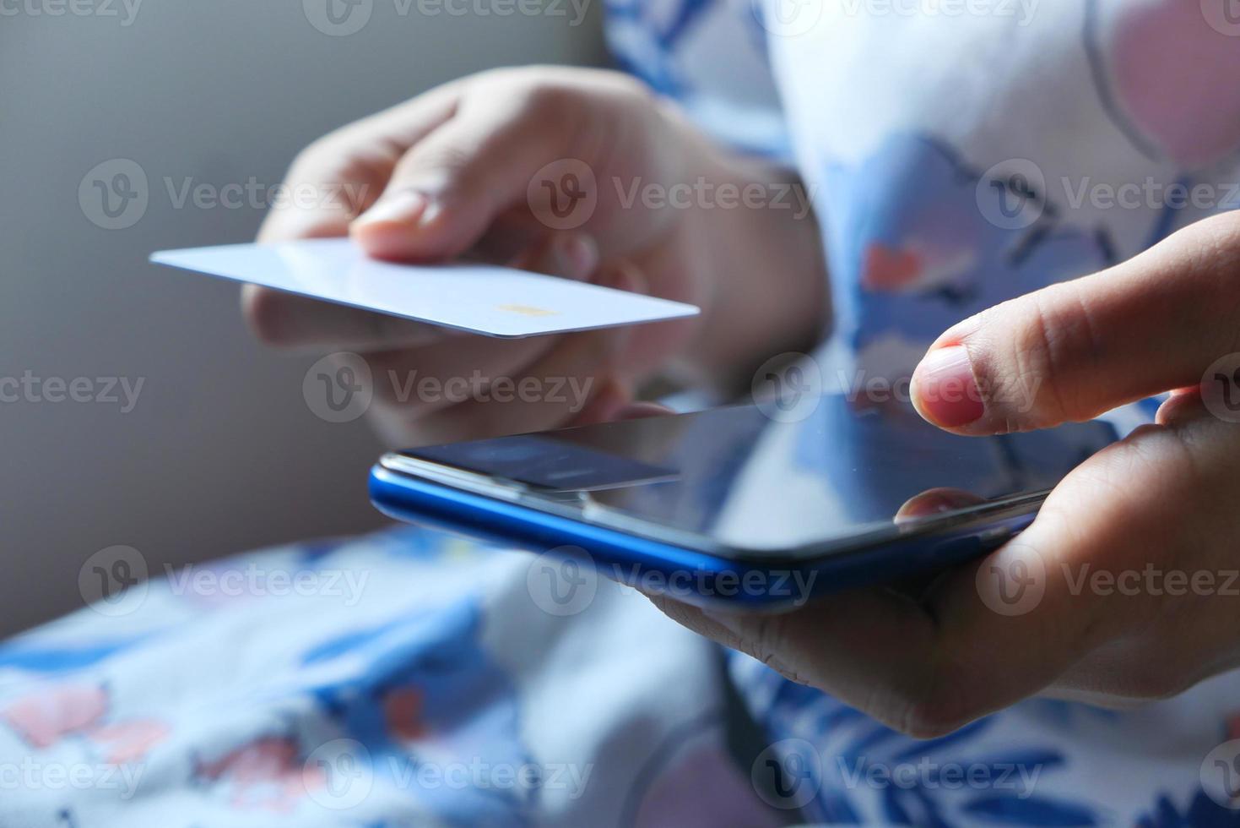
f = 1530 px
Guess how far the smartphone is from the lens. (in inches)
Around 9.2 inches
